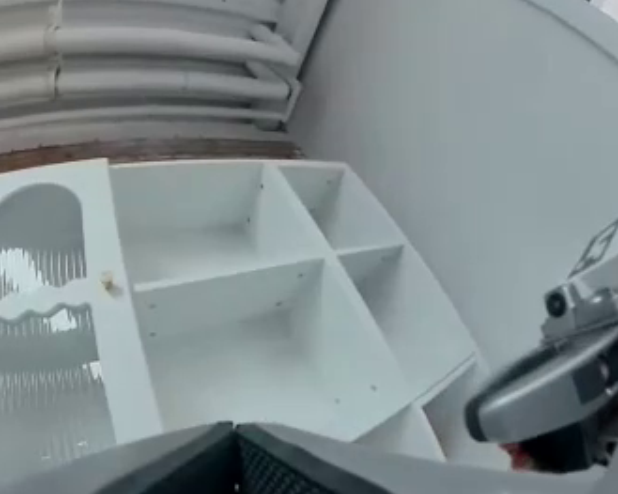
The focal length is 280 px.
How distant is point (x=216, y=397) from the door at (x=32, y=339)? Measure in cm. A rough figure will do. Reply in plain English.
About 39 centimetres.

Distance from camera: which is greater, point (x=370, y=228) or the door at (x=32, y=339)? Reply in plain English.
The more distant is point (x=370, y=228).

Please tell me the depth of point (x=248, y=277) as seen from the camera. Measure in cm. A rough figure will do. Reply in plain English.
Close to 51 centimetres.

